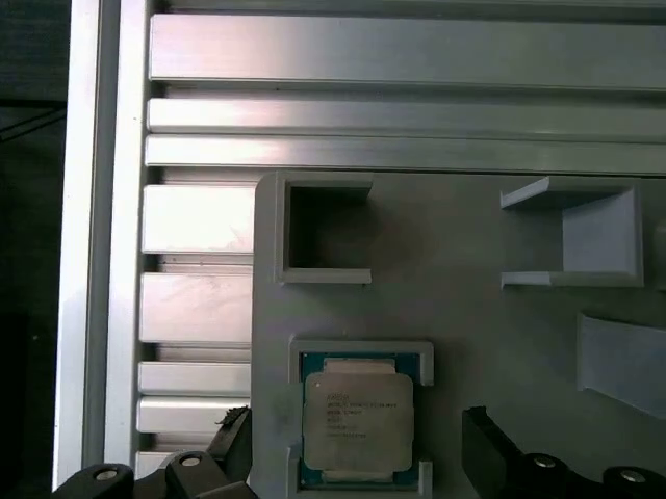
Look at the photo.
What's the camera's distance to the pale grey moulded parts tray near (x=479, y=313)?
17.8 centimetres.
Tell me the distance from the viewpoint to the cpu near (x=356, y=421).
16.1 centimetres.
How much larger is the depth of point (x=61, y=79) than that of point (x=487, y=55)?
85.6 centimetres.
Is point (x=630, y=351) more than 40 centimetres from where the picture was taken?
No.
Which object lies further away from the lens, point (x=380, y=174) or point (x=56, y=77)?
Point (x=56, y=77).
Tell me the distance from the viewpoint to point (x=455, y=88).
18.9 centimetres.
For this image, determine the depth of point (x=486, y=278).
17.9 centimetres.
